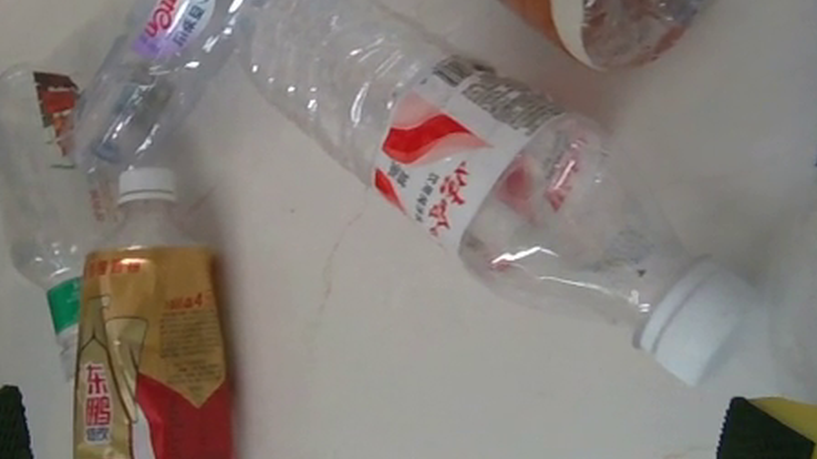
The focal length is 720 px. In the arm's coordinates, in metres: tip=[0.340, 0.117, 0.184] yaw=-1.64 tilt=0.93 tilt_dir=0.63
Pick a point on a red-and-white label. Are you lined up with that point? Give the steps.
Red-and-white label: pixel (476, 172)
Spot straight below the gripper: (689, 368)
Error right in the image ≈ -0.051 m
Error up in the image ≈ 0.056 m
Image right, in the arm's axes = (cos(yaw), sin(yaw)) = (cos(-1.64), sin(-1.64)) = (-0.069, -0.998)
Image up, in the arm's axes = (-sin(yaw), cos(yaw)) = (0.998, -0.069)
Move = error right × image right + error up × image up = -0.051 × (-0.069, -0.998) + 0.056 × (0.998, -0.069) = (0.059, 0.047) m
New position = tip + move = (0.340, 0.117) + (0.059, 0.047) = (0.399, 0.164) m
Distance to move = √(0.059² + 0.047²) = 0.075 m
Lined up (within 0.02 m)? 0.075 ≥ 0.02, so no
